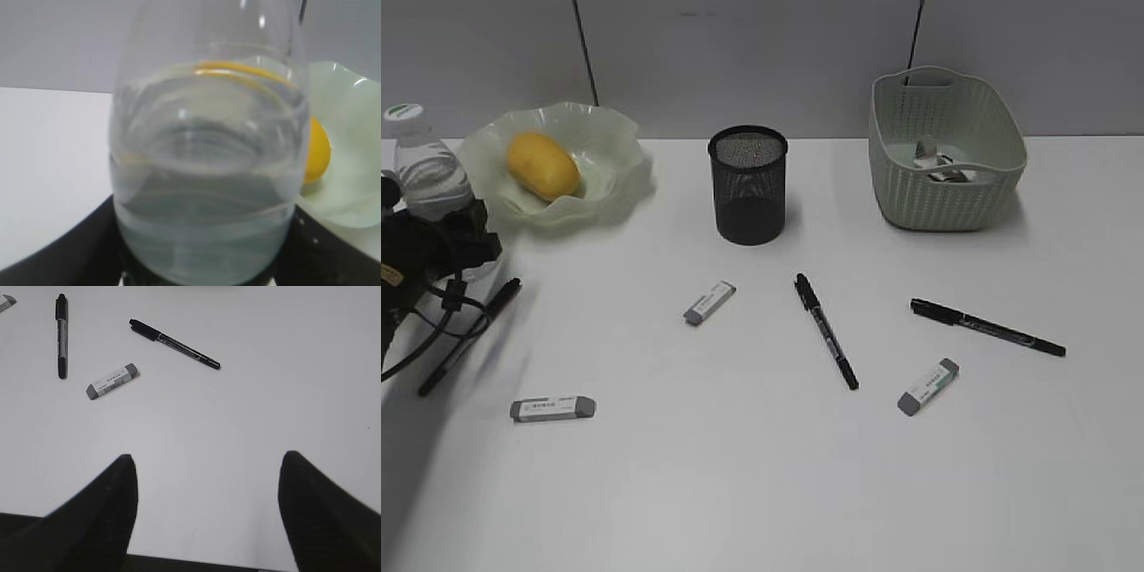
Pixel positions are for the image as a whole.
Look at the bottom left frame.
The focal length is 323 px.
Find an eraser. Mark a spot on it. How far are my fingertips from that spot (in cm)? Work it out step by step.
Where the fingertips would meet: at (209, 478), depth ≈ 12.1 cm
Eraser: at (113, 381), depth ≈ 38.7 cm
Ahead = object depth − fingertip depth = 38.7 − 12.1 = 26.6 cm
Right of the fingertips ≈ -11.7 cm
Down from the fingertips ≈ -6.0 cm
Straight-line distance = √(ahead² + right² + down²) = √(26.6² + (-11.7)² + (-6.0)²) = 29.7 cm
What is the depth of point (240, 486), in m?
0.34
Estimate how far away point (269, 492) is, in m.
0.34
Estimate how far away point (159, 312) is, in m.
0.45
